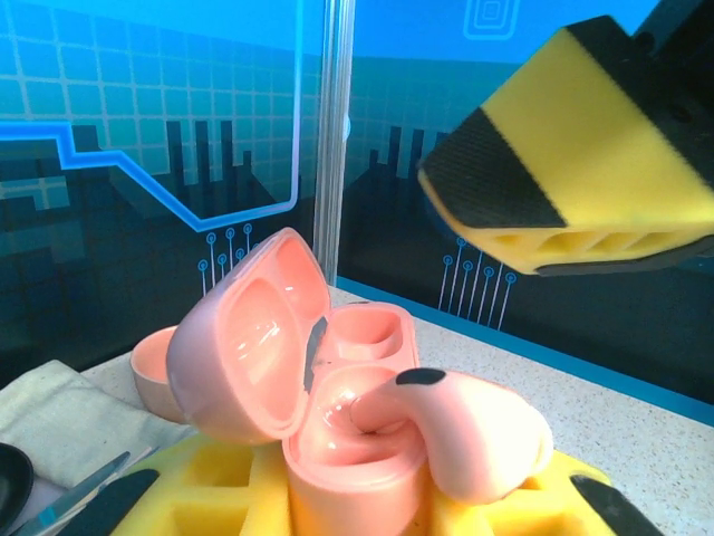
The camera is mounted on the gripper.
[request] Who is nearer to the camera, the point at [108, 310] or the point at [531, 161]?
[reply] the point at [531, 161]
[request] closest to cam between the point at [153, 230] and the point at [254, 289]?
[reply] the point at [254, 289]
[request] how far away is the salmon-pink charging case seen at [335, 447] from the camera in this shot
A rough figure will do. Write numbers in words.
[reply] six centimetres
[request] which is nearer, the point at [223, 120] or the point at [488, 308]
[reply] the point at [223, 120]
